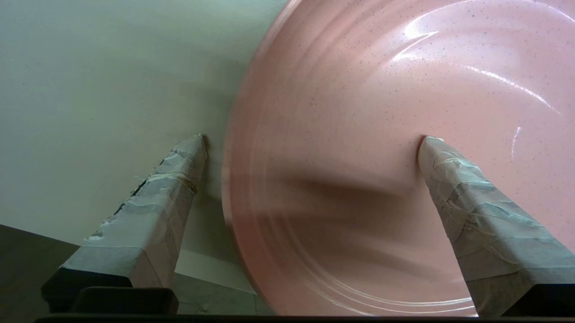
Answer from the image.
**I'd like the distance from the camera to pixel (419, 247). Measure in mm.**
155 millimeters

**Is the separation between pixel (447, 137) and the camera under 80 millimeters? (yes/no)**
No

**Is pixel (432, 273) less than 300 millimeters out from the lens? (yes/no)**
Yes

**Please tell me the depth of pixel (395, 220) as seen from the camera. Measure in mm.**
151 millimeters

